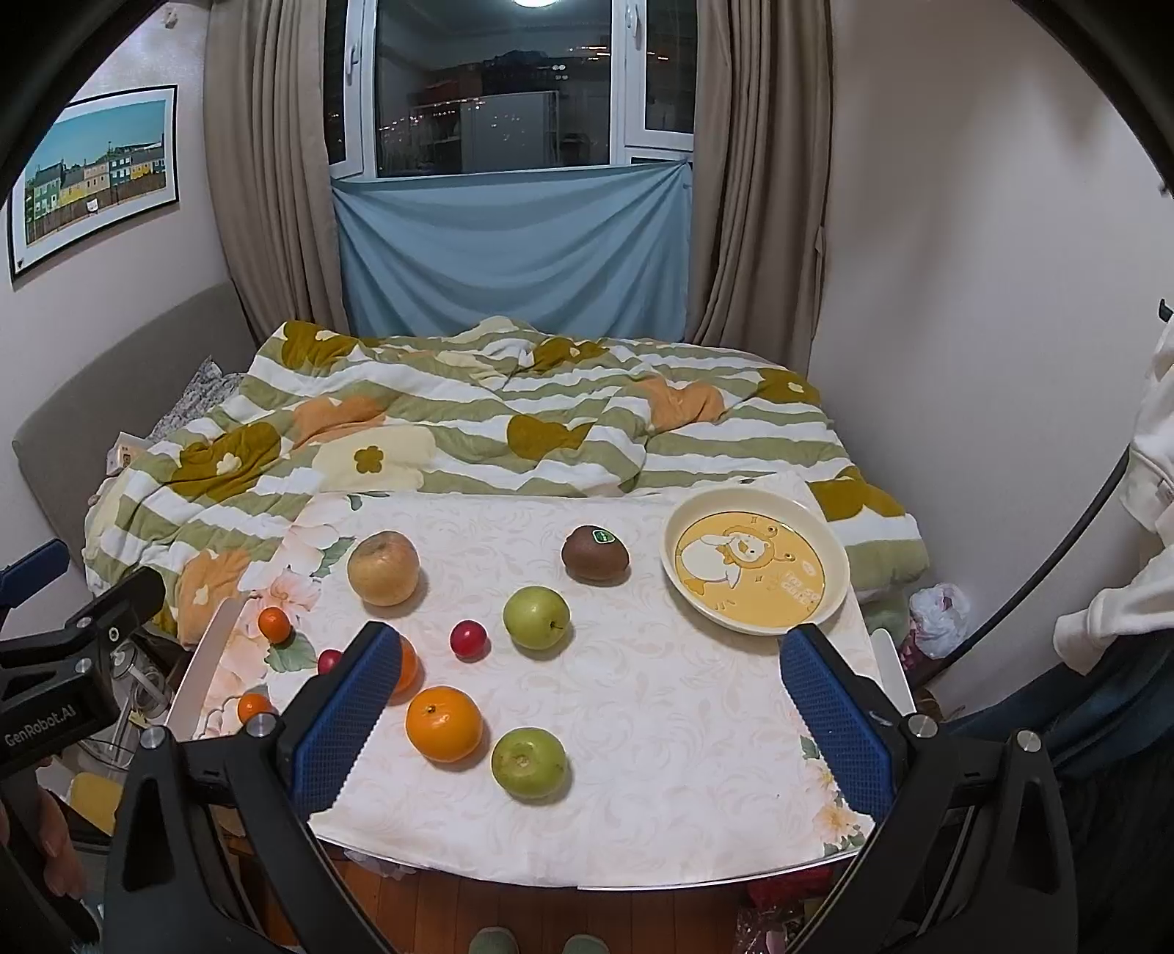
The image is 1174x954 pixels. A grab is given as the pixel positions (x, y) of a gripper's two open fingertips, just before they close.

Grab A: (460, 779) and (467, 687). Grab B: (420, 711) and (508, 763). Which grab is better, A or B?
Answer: A

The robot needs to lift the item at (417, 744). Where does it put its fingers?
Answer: [[406, 757], [489, 703]]

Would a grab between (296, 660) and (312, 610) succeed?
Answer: No

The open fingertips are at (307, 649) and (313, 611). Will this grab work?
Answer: No

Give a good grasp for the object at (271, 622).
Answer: [[262, 648], [298, 615]]

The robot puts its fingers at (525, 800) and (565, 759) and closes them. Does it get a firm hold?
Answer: No

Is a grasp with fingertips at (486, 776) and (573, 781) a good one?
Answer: Yes

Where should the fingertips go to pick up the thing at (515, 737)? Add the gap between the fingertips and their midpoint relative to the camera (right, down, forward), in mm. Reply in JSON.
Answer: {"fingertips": [[482, 783], [577, 751]], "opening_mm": 74, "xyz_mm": [-41, 190, 280]}

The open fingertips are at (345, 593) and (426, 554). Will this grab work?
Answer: Yes

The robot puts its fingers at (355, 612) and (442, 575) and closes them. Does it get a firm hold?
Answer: No

